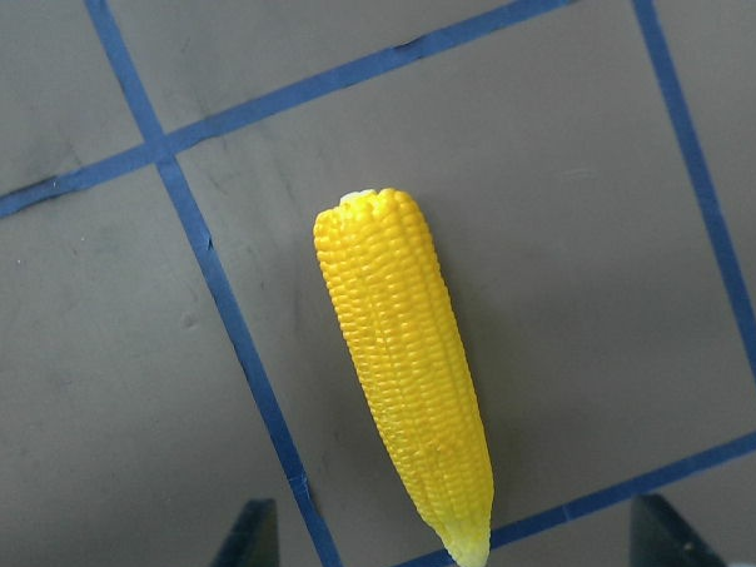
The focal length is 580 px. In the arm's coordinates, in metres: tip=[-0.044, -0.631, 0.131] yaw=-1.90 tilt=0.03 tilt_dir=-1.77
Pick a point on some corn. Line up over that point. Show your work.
Corn: at (373, 244)
Spot straight below the gripper: (427, 419)
Error right in the image ≈ -0.021 m
Error up in the image ≈ 0.073 m
Image right, in the arm's axes = (cos(yaw), sin(yaw)) = (cos(-1.90), sin(-1.90)) = (-0.323, -0.946)
Image up, in the arm's axes = (-sin(yaw), cos(yaw)) = (0.946, -0.323)
Move = error right × image right + error up × image up = -0.021 × (-0.323, -0.946) + 0.073 × (0.946, -0.323) = (0.076, -0.004) m
New position = tip + move = (-0.044, -0.631) + (0.076, -0.004) = (0.032, -0.635) m
Distance to move = √(0.076² + (-0.004)²) = 0.076 m
Already lined up (within 0.02 m)? 0.076 ≥ 0.02, so no
